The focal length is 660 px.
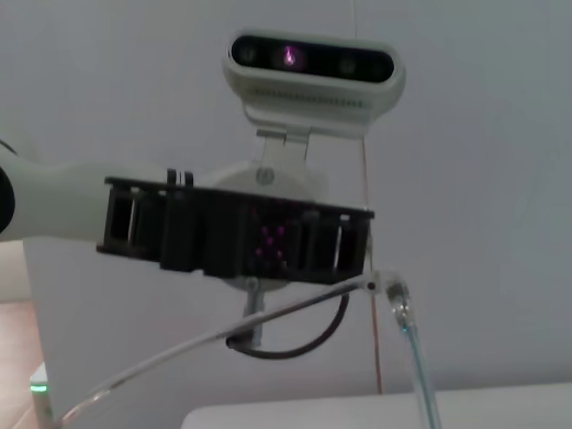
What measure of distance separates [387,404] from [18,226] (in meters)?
0.475

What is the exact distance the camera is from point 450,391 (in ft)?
2.493

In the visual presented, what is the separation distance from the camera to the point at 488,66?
70.0cm

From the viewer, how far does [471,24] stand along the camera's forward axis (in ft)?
2.268

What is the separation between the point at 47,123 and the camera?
720 millimetres

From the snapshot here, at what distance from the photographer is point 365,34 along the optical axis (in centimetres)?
69.5

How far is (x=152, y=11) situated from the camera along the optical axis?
0.692 m

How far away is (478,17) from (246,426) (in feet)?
1.608

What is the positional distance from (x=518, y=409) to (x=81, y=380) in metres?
0.492

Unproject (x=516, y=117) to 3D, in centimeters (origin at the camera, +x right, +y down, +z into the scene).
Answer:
(24.4, -10.3, 71.2)

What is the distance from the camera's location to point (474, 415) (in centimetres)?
70.1

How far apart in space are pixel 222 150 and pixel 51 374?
1.111ft

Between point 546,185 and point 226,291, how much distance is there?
371 millimetres

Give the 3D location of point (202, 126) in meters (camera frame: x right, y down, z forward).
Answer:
(-0.091, -0.095, 0.719)

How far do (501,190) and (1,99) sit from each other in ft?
1.800

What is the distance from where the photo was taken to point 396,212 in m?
0.738

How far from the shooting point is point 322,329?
0.771 m

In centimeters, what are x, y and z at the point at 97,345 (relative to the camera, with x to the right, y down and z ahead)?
(-22.1, 15.3, 78.0)
